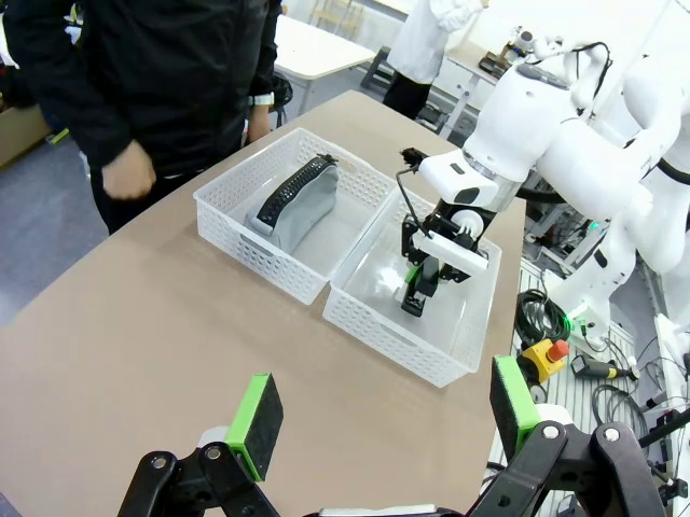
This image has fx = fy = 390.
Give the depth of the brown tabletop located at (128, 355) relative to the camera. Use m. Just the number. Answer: 0.387
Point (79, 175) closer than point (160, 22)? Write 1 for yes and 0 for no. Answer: 0
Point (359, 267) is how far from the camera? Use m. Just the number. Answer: 0.603
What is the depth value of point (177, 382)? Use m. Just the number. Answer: 0.391
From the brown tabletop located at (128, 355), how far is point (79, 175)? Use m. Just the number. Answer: 1.768
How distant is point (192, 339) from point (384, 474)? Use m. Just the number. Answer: 0.273
